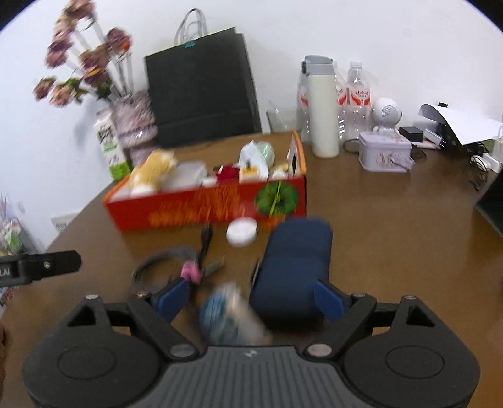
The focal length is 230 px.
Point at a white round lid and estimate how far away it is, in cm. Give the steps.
Location: (241, 231)
Endpoints: (226, 231), (257, 231)
Size in pixels = 257 − 226 = 31 px
Real size ≈ 4.2 cm
Distance = focal length × real size / size in pixels = 230 × 4.2 / 31 = 31.2 cm
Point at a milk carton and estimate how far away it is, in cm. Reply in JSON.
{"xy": [110, 147], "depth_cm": 58.0}
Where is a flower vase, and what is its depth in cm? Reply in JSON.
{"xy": [135, 122], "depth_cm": 51.2}
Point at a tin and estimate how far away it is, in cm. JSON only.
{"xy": [385, 151], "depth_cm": 37.6}
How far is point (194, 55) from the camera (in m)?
0.417
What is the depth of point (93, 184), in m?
0.790
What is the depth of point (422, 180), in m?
0.354
